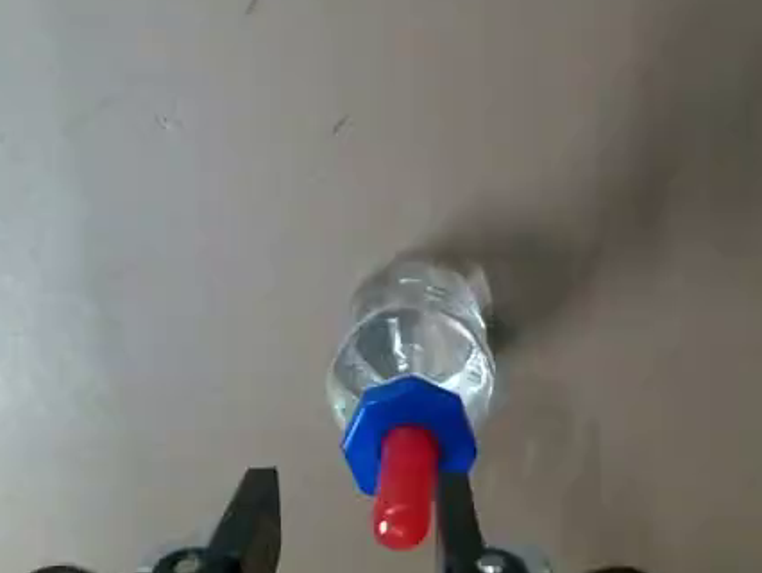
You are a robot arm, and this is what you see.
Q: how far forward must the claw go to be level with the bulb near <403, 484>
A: About 9 mm.
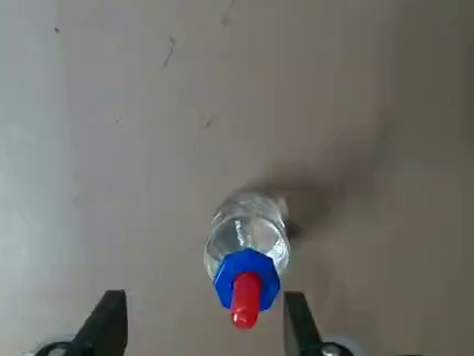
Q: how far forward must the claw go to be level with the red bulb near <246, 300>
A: About 53 mm.
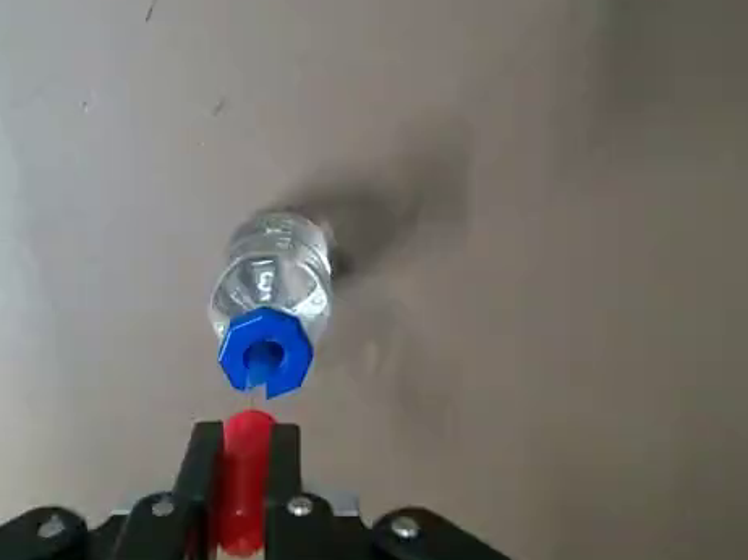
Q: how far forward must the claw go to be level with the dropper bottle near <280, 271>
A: About 122 mm.
